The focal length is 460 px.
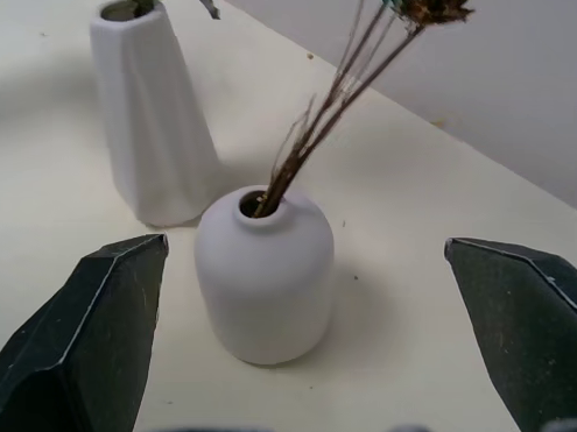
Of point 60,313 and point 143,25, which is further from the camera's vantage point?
point 143,25

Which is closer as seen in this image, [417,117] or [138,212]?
[138,212]

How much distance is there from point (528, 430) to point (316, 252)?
148 mm

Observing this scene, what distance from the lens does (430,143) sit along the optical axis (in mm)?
407

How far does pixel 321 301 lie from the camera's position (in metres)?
0.239

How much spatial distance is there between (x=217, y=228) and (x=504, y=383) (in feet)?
0.521

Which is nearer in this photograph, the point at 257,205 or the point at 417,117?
the point at 257,205

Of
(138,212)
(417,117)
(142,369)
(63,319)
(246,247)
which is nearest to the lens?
(63,319)

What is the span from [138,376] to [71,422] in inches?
0.80

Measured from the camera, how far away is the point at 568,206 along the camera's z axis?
360 millimetres

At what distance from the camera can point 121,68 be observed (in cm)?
25.3

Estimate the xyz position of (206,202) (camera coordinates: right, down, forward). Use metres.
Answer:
(-0.059, -0.010, 0.332)

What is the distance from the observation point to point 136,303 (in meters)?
0.082

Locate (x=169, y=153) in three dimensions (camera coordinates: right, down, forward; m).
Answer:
(-0.077, -0.041, 0.293)

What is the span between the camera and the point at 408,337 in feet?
0.927

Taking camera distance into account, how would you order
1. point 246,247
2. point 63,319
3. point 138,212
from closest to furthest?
point 63,319 < point 246,247 < point 138,212

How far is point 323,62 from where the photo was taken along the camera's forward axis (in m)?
0.496

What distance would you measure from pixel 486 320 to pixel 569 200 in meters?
0.337

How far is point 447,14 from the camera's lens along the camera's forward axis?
16.9cm

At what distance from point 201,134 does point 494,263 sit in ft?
0.814

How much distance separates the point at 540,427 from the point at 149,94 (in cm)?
24.9

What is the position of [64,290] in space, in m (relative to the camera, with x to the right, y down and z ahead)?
(-0.034, 0.011, 0.068)

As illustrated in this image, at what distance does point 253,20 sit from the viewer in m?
0.560
